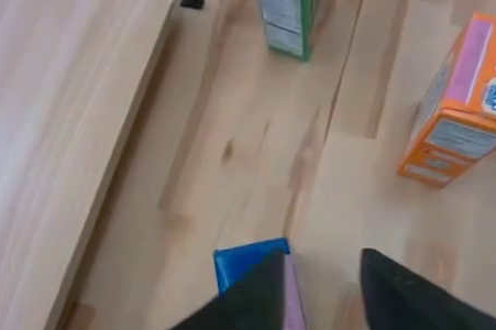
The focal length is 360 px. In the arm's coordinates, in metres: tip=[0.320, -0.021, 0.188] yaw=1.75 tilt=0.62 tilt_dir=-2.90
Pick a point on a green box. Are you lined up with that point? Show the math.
Green box: pixel (294, 29)
Where the gripper would land, going straight down: (315, 285)
Gap right in the image ≈ -0.015 m
Gap up in the image ≈ 0.210 m
Image right, in the arm's axes = (cos(yaw), sin(yaw)) = (cos(1.75), sin(1.75)) = (-0.178, 0.984)
Image up, in the arm's axes = (-sin(yaw), cos(yaw)) = (-0.984, -0.178)
Move = gap right * image right + gap up * image up = -0.015 * (-0.178, 0.984) + 0.210 * (-0.984, -0.178) = (-0.204, -0.052) m
Goal = tip + move = (0.320, -0.021) + (-0.204, -0.052) = (0.116, -0.073) m
Distance to move = sqrt((-0.204)^2 + (-0.052)^2) = 0.211 m
Lined up (within 0.02 m)? 0.211 >= 0.02, so no
